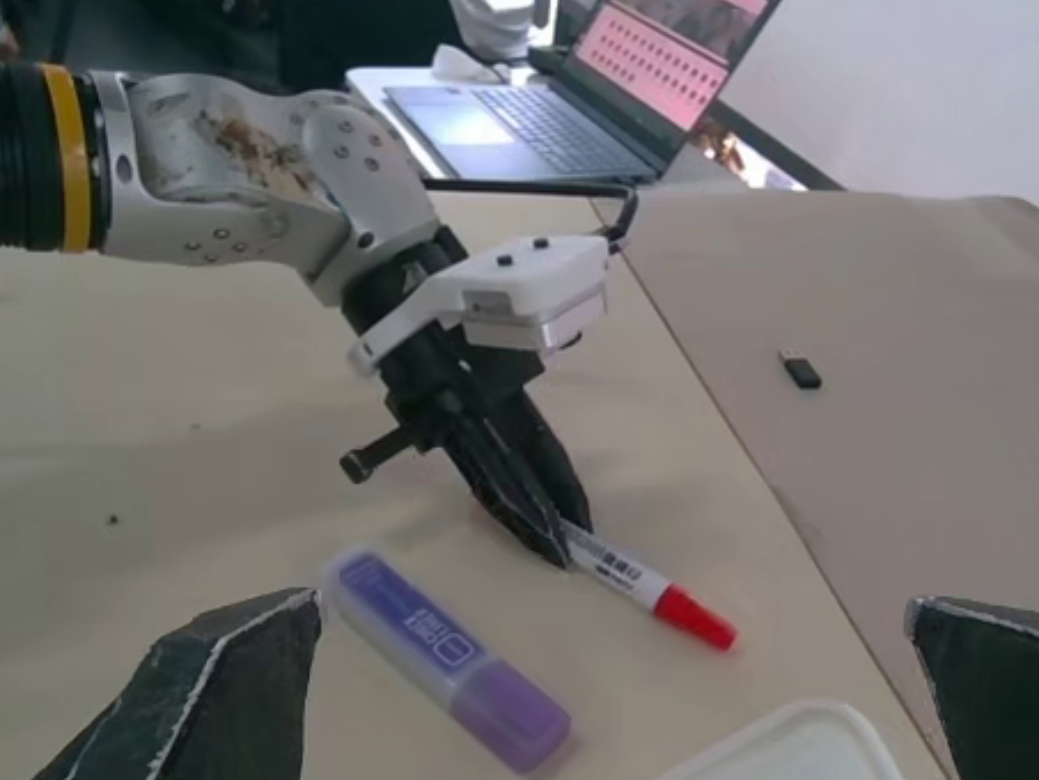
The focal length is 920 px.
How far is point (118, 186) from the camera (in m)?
0.29
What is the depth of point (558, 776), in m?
0.30
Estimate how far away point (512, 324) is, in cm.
31.1
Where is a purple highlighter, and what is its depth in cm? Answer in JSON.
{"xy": [485, 693], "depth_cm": 30.8}
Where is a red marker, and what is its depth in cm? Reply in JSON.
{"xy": [659, 595], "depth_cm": 35.9}
